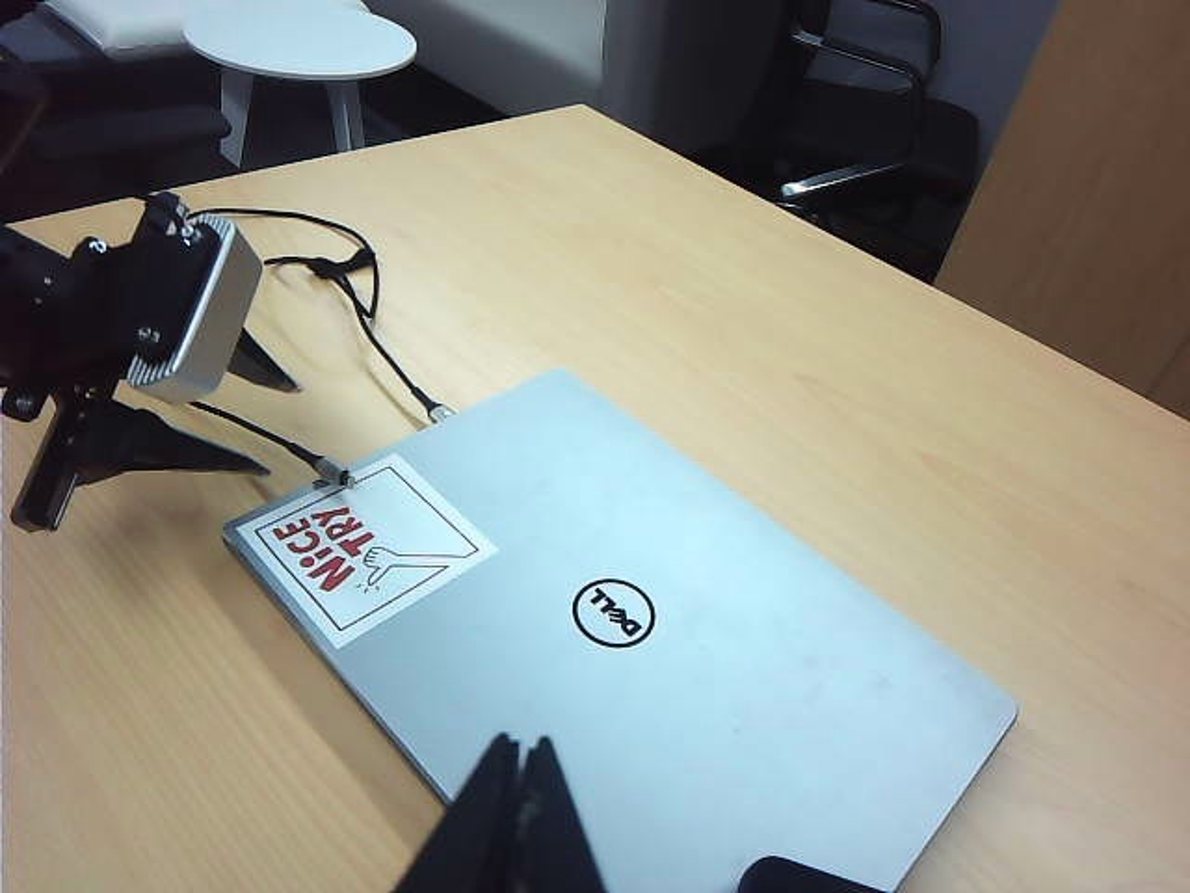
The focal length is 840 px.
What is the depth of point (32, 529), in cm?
35.0
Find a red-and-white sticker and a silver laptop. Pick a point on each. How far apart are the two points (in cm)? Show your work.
Red-and-white sticker: pixel (357, 553), depth ~ 41.1 cm
Silver laptop: pixel (530, 572), depth ~ 41.8 cm
Difference across the image ~ 8.4 cm
Depth difference = 41.8 - 41.1 = 0.7 cm
Distance = sqrt(difference across the image**2 + depth difference**2) = sqrt(8.4**2 + 0.7**2) = 8.4 cm
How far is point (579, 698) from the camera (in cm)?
36.9
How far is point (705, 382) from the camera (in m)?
0.595
